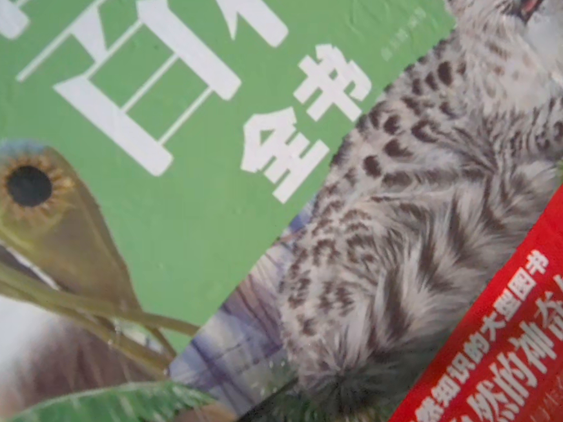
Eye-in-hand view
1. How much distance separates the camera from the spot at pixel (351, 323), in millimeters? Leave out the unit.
99
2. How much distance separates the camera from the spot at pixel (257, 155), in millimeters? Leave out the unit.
99
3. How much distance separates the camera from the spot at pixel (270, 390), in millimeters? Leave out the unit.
97
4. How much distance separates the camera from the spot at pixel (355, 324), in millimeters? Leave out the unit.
99
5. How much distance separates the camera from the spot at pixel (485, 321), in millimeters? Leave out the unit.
102
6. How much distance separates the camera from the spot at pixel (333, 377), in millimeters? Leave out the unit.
98
